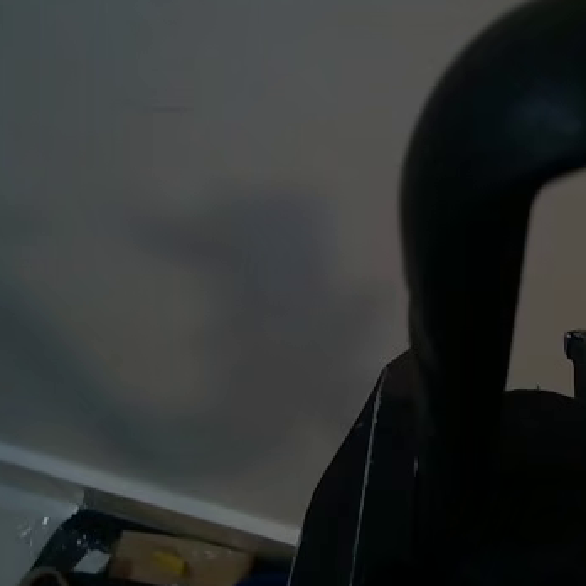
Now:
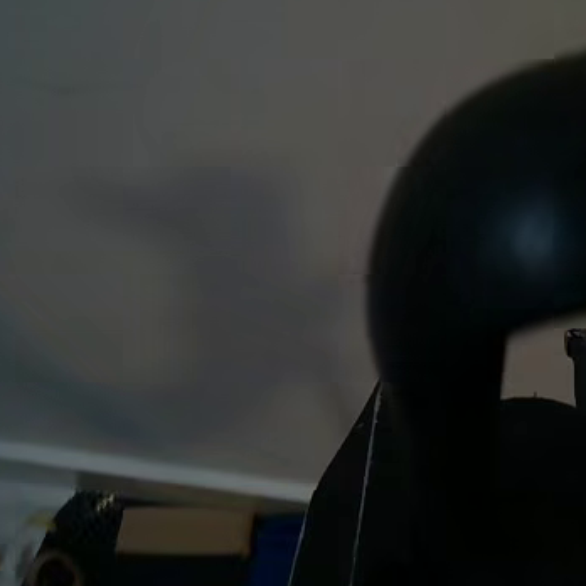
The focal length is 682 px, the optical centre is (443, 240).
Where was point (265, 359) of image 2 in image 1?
[289, 378]
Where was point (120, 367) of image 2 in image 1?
[146, 375]
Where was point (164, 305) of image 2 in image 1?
[200, 311]
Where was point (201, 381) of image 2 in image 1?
[222, 397]
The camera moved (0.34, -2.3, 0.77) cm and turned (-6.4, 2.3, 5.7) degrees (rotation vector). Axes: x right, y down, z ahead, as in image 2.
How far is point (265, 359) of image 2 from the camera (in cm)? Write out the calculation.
In image 1: (289, 378)
Lens distortion: small
Corrected for the turn = (289, 378) rotated by (6.4, -2.3, -5.7) degrees = (274, 317)
Shift in y = 317 − 359 = -42 px
Pixels from centre = 317 − 240 = 77 px
Depth = (focal length × move down − pixels from centre × move ahead) ÷ shift = (682 × (-2.3) − 77 × 0.77) ÷ (-42) = (-1568.6 − 59.29) ÷ (-42) = -1627.89 ÷ (-42) = 38.8 cm
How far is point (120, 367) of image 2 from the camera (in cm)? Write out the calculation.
In image 1: (146, 375)
Lens distortion: small
Corrected for the turn = (146, 375) rotated by (6.4, -2.3, -5.7) degrees = (130, 329)
Shift in y = 329 − 367 = -38 px
Pixels from centre = 329 − 240 = 89 px
Depth = (focal length × move down − pixels from centre × move ahead) ÷ shift = (682 × (-2.3) − 89 × 0.77) ÷ (-38) = (-1568.6 − 68.53) ÷ (-38) = -1637.13 ÷ (-38) = 43.1 cm
